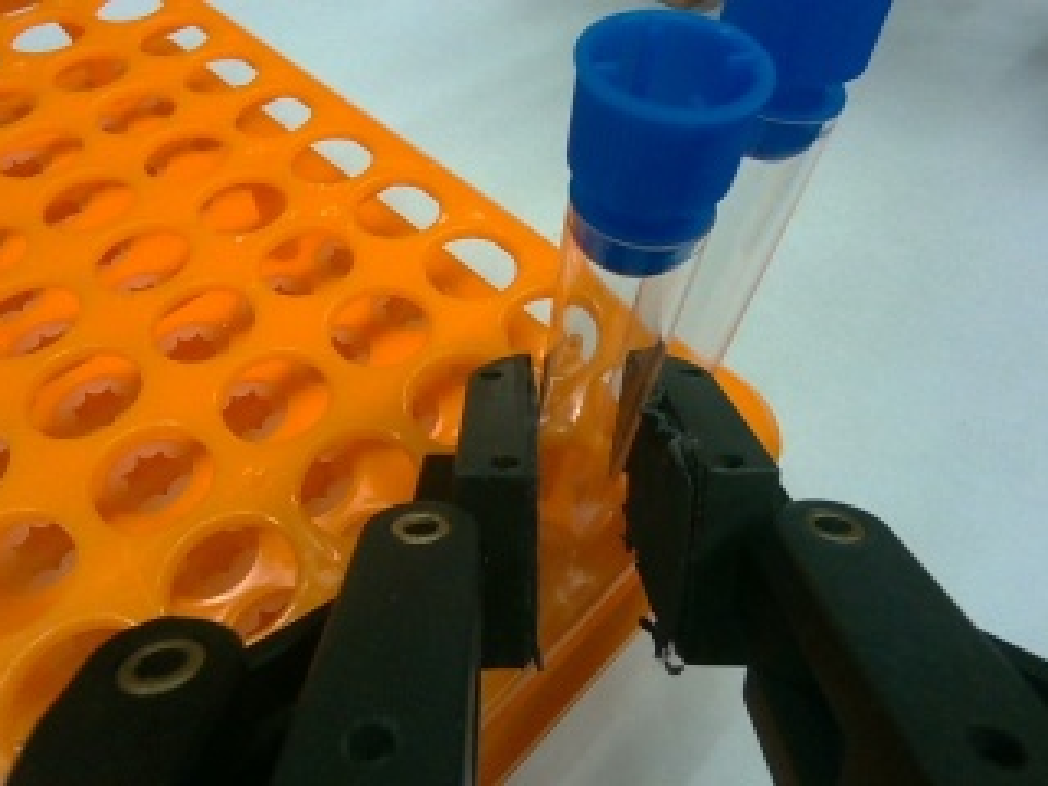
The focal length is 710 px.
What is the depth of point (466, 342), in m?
0.13
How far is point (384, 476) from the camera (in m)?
0.11
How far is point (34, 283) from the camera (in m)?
0.13
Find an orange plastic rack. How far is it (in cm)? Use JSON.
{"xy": [178, 293], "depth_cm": 13.2}
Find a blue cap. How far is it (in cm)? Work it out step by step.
Pixel: (673, 73)
Edges: (572, 134), (741, 151)
Apparent size = √((741 − 572)² + (151 − 134)²) = 170 px
Physical size ≈ 1.2 cm
Depth = focal length × physical size ÷ apparent size = 710 × 1.2 ÷ 170 = 5.0 cm
